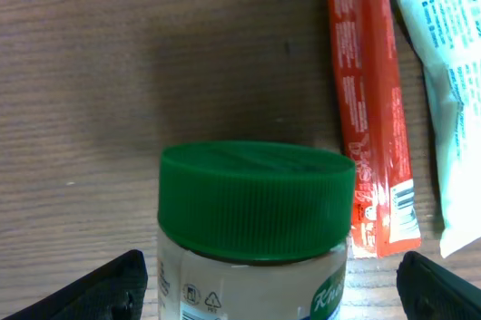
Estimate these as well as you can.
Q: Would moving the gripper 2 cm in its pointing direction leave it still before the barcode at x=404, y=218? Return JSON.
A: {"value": true}
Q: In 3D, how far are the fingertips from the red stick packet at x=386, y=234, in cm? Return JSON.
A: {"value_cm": 6.8}
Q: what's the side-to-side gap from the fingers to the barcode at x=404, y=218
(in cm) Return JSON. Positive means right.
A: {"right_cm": 6.2}
